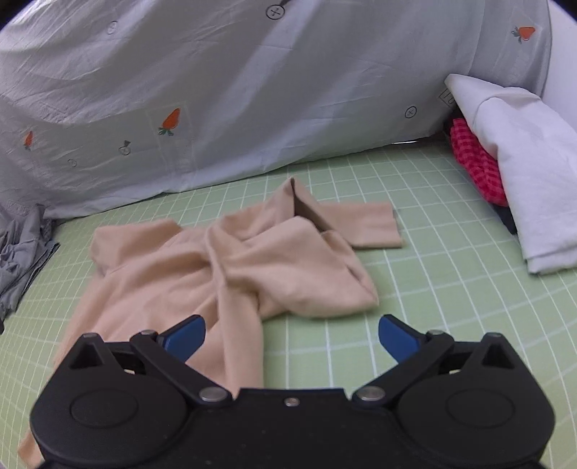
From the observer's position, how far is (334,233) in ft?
0.925

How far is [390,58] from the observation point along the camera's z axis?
312mm

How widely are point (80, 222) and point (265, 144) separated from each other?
55.5 cm

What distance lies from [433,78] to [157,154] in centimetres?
53.4

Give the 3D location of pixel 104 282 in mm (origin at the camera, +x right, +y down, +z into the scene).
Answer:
(-275, 44, 315)

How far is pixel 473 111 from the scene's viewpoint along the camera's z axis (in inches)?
11.46

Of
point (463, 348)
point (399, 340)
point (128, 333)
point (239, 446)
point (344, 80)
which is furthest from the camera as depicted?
point (344, 80)

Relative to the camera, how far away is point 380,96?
14.33 inches

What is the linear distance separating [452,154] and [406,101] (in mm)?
145

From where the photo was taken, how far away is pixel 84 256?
0.425 metres

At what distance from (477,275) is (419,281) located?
71 mm

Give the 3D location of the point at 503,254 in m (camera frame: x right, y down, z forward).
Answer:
(0.249, 0.004, 0.250)

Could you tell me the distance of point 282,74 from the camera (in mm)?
344

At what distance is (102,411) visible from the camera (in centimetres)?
4.1

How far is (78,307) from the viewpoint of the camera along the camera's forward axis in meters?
0.317

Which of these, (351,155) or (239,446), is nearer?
(239,446)

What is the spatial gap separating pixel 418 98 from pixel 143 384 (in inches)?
19.58

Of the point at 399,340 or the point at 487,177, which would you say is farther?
the point at 487,177

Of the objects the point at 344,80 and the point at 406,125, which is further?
the point at 406,125

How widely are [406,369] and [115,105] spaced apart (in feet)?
1.831

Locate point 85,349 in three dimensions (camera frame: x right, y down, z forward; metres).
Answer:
(-0.071, 0.033, 0.066)

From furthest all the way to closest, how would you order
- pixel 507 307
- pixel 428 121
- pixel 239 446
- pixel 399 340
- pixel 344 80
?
pixel 428 121 > pixel 344 80 > pixel 507 307 > pixel 399 340 > pixel 239 446

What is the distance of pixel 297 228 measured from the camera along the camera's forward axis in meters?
0.263
